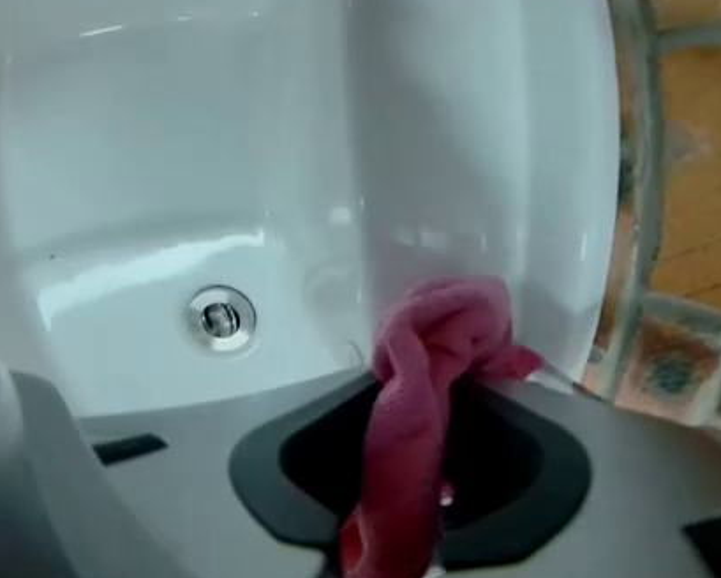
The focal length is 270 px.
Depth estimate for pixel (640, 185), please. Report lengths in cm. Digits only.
8

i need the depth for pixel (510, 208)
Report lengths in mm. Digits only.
114

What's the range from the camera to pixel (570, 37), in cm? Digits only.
7

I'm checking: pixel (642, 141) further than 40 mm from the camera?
Yes

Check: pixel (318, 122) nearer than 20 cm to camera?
Yes

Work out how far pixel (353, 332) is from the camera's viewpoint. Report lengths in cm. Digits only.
14

